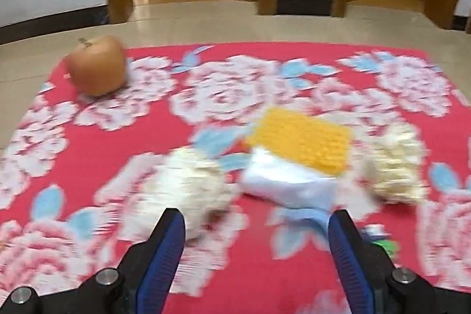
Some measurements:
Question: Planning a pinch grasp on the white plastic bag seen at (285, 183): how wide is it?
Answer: About 0.033m across.

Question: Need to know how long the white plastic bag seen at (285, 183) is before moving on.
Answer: It measures roughly 0.068m.

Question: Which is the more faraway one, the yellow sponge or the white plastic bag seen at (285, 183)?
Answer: That's the yellow sponge.

